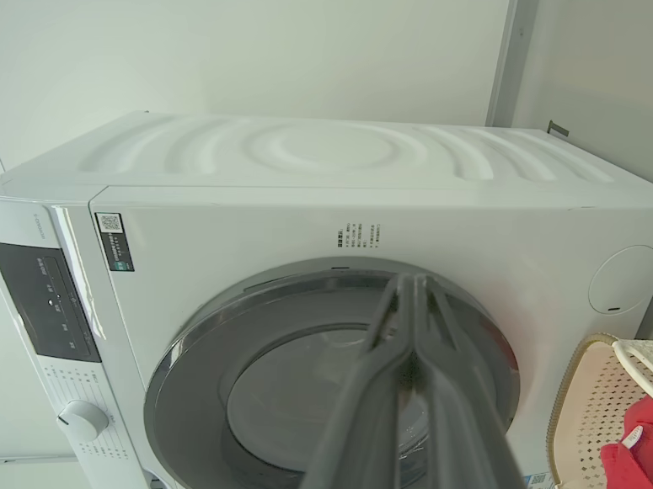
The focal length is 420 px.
- Point (409, 236) vs point (27, 473), which is nearer the lens?
[1] point (27, 473)
[2] point (409, 236)
- 2
- What's the depth of point (190, 101) in this frame?
[1] 70.1 cm
[2] 211.8 cm
[3] 121.8 cm
- 1
- Tell me the distance between the camera and point (21, 407).
[1] 60.4 cm
[2] 156.3 cm
[3] 97.2 cm
- 3
- distance from point (2, 71) to point (409, 236)?
[1] 31.3 cm
[2] 68.4 cm
[3] 326.5 cm
[4] 149.5 cm
- 2
- How far does the camera sit from point (50, 33)?
[1] 29.6 cm
[2] 65.0 cm
- 2
- What's the distance from my viewpoint to point (2, 71)?
[1] 66.7 cm
[2] 16.2 cm
[3] 32.8 cm
[4] 8.0 cm
- 1
- How far is point (125, 103) from where the picture was taken?
[1] 69.8 cm
[2] 41.2 cm
- 1
